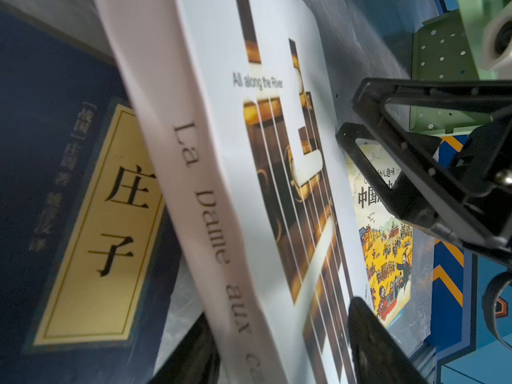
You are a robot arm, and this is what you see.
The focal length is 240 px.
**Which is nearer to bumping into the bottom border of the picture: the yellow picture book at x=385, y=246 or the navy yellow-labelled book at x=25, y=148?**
the yellow picture book

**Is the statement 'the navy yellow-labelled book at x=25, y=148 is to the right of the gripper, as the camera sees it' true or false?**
false

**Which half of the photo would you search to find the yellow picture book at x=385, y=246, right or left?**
right

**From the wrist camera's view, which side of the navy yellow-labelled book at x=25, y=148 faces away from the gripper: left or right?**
left

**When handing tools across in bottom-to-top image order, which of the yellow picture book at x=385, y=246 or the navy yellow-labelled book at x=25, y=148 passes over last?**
the navy yellow-labelled book

